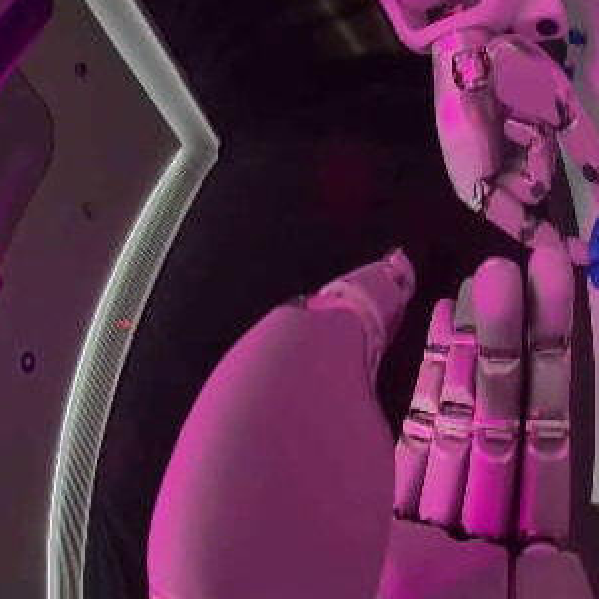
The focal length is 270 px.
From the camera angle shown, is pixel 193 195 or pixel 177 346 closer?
pixel 177 346

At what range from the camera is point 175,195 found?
1.505m

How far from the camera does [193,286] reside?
4.026ft

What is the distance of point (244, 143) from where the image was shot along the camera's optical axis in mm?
1593

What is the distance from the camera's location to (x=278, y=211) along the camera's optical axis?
118.8cm

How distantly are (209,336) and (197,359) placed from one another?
0.088 meters

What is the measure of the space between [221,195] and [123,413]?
38.85 inches

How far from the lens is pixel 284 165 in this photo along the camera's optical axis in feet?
4.329

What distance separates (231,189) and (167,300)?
1.810 feet

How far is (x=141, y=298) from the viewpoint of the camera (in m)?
1.317

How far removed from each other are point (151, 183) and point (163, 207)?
0.419ft

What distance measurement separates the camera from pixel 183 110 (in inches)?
57.91

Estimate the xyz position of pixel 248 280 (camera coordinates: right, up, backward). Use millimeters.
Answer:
(-201, 61, -1093)

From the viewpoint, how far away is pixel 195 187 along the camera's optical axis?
1610mm

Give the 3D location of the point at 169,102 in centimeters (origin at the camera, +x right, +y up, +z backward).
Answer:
(-77.7, 91.5, -138.9)

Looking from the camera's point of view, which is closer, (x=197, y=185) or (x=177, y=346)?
(x=177, y=346)

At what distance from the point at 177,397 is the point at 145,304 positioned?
530 mm

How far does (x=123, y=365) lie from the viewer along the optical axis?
1211mm

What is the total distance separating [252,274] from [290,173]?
45.2cm

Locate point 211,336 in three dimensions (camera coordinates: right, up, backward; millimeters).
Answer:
(-351, -107, -1062)
